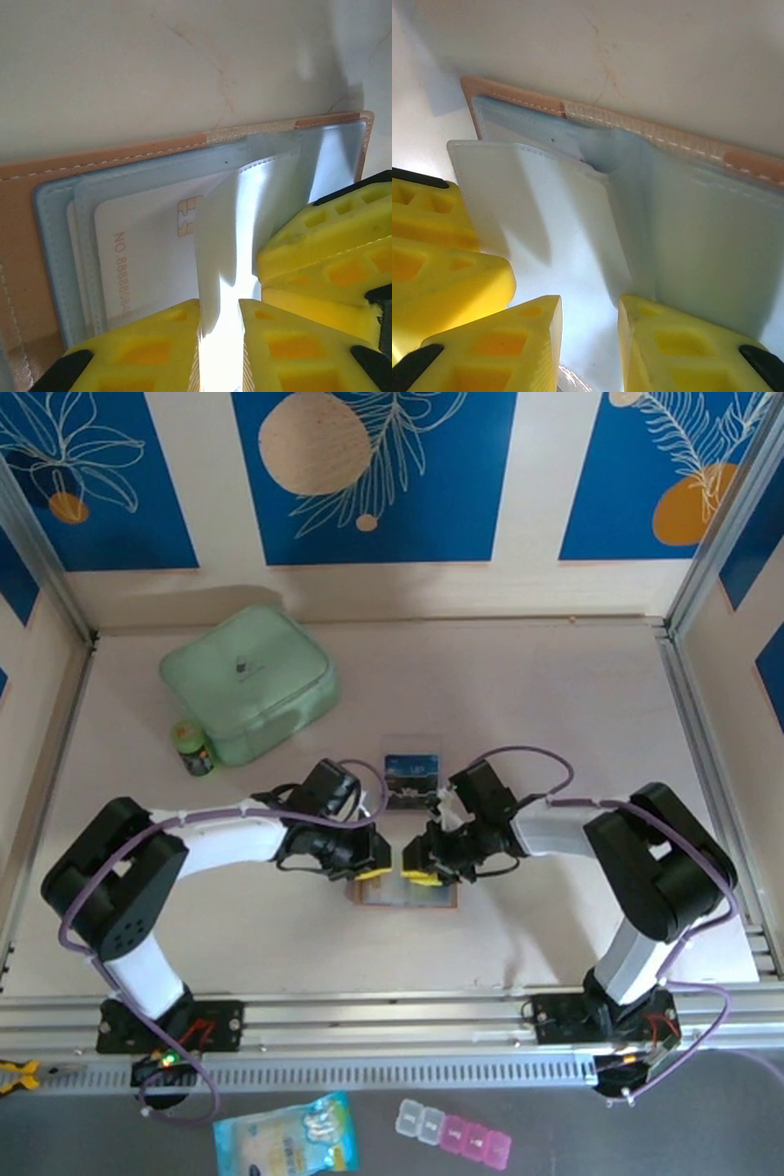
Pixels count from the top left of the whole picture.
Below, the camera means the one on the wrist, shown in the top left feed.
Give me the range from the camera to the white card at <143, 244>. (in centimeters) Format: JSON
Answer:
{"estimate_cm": 9.2}
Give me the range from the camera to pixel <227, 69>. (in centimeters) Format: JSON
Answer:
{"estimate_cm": 9.3}
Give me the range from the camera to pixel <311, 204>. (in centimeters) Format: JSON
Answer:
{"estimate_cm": 13.7}
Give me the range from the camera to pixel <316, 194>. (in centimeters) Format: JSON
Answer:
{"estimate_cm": 14.1}
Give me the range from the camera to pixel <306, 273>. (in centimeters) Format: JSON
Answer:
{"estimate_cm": 9.7}
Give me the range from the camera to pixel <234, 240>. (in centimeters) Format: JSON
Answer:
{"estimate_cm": 11.5}
